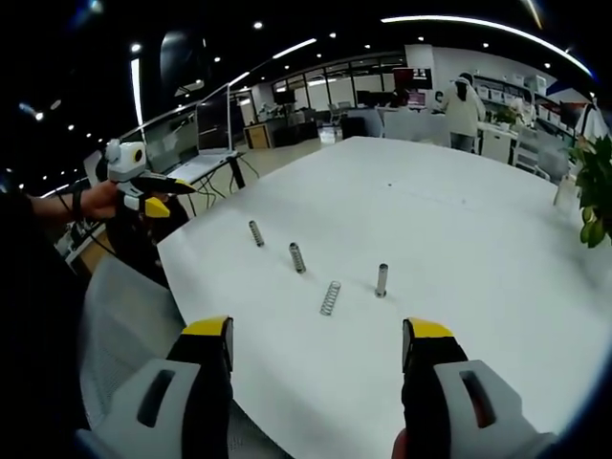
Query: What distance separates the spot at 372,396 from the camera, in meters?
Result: 0.162
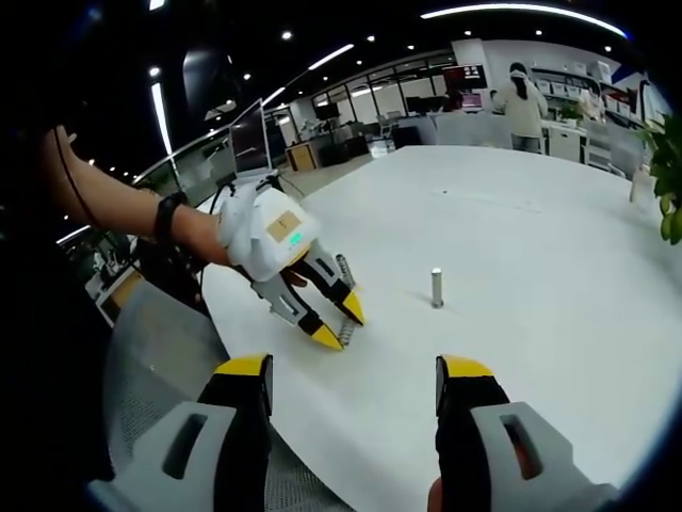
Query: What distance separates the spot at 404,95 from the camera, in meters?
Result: 4.732
